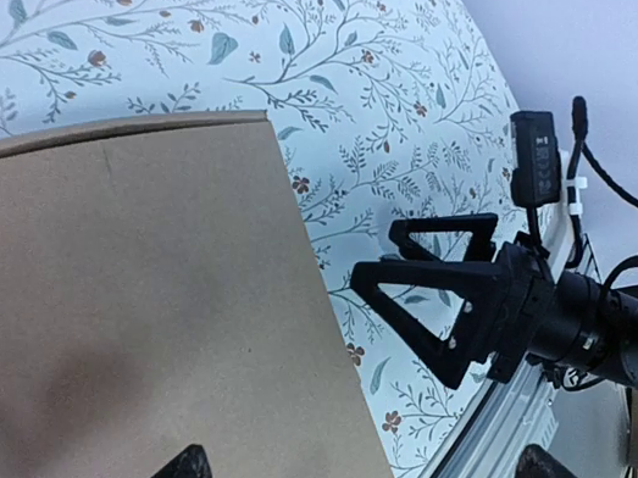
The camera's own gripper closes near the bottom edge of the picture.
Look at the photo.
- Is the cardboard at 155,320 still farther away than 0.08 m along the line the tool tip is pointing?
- no
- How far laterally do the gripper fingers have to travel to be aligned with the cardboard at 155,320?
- left: 7.8 cm
